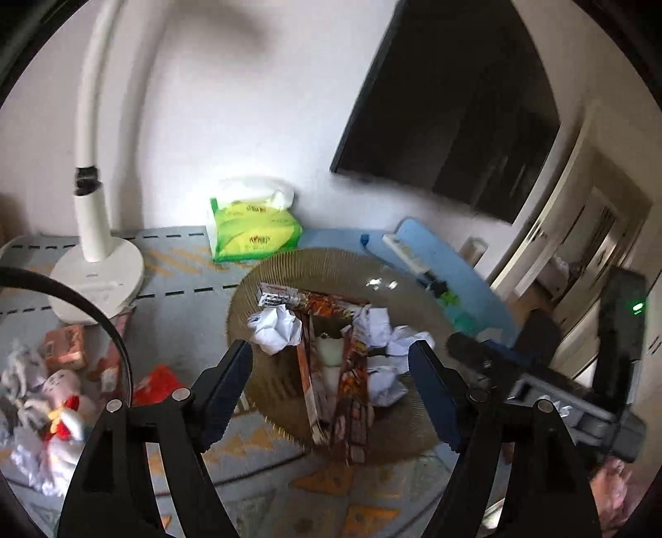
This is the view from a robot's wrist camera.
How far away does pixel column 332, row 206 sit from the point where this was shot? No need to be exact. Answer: About 496 millimetres.
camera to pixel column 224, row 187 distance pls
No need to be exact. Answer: About 315 millimetres.
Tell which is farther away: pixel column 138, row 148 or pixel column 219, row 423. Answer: Pixel column 138, row 148.
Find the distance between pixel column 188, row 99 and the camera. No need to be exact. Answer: About 235 millimetres.
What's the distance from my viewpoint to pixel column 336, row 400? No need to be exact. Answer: About 201 millimetres.
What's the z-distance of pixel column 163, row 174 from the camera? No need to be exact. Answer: About 289 millimetres.
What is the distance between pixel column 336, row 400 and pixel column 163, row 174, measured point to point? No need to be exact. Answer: About 362 millimetres.
